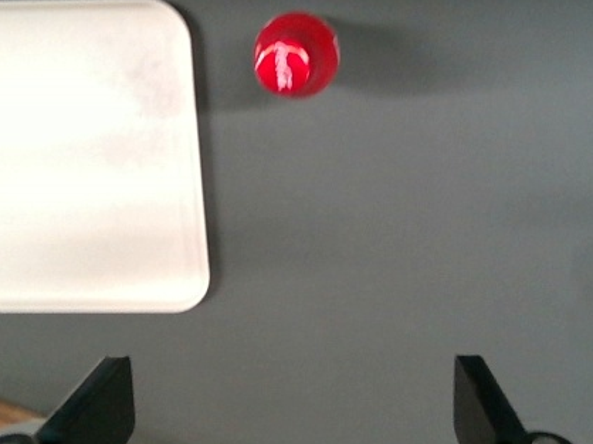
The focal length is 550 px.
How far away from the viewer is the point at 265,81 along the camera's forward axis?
259 millimetres

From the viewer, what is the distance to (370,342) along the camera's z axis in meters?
0.51

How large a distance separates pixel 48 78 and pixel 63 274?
171 mm

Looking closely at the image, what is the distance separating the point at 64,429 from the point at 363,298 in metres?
0.39

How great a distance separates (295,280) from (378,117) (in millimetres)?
160

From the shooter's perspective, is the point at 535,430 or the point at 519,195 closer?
the point at 519,195

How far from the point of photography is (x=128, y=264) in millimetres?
488

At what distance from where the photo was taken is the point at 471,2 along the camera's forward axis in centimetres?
39.9

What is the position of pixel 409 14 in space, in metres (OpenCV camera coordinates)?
(0.086, -0.159, 0.405)

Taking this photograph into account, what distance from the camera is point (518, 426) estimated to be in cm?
10.8

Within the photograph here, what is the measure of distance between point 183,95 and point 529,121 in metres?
0.28

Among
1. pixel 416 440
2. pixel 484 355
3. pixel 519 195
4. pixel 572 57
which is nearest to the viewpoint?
pixel 572 57

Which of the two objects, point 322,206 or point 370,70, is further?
point 322,206

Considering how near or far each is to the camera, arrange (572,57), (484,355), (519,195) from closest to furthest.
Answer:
1. (572,57)
2. (519,195)
3. (484,355)

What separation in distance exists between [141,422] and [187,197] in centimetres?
23.7

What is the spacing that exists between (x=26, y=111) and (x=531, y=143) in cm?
41.2

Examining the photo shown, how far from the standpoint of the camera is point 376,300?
49.1cm

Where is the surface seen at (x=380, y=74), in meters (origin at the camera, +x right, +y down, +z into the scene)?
(0.067, -0.117, 0.422)

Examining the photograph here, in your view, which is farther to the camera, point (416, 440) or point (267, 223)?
point (416, 440)

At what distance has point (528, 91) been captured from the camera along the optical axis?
420mm

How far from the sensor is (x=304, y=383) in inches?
20.67

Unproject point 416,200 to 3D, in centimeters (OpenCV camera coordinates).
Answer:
(10.1, -1.8, 45.7)

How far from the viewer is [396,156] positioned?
0.44 meters
